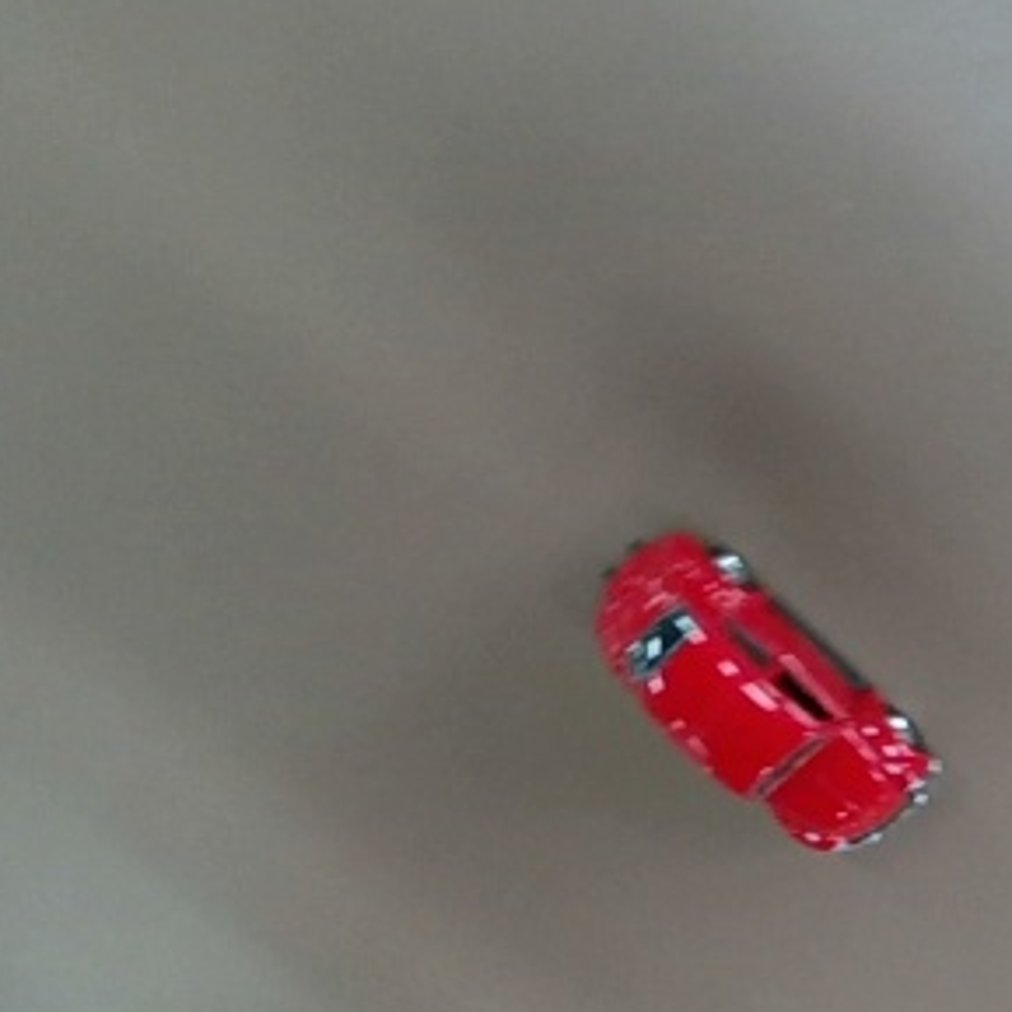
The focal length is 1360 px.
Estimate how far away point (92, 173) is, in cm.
32.8
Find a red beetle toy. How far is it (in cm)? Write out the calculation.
Position in the image: (761, 702)
Edge pixels: (620, 565), (891, 824)
Size in the image = √((891 − 620)² + (824 − 565)²) = 375 px
Real size ≈ 8.7 cm
Depth = focal length × real size / size in the image = 1360 × 8.7 / 375 = 31.6 cm
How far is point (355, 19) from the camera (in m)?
0.299
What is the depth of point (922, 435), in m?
0.306
